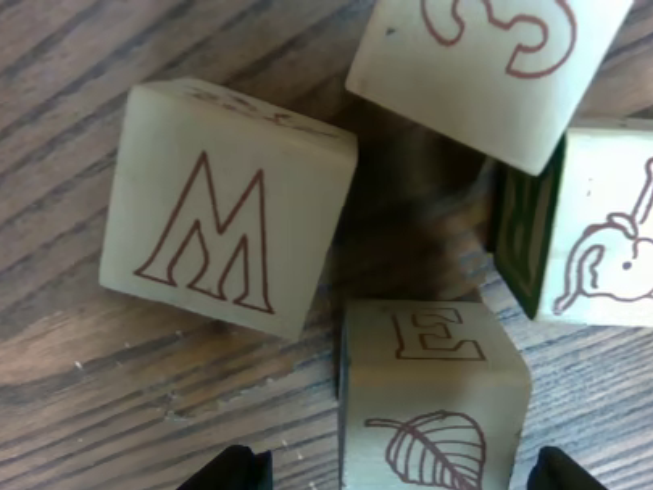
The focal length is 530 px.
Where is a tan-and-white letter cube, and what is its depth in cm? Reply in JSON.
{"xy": [236, 168], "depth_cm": 7.0}
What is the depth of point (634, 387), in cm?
12.2
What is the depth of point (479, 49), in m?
0.065
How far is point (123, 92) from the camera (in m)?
0.093
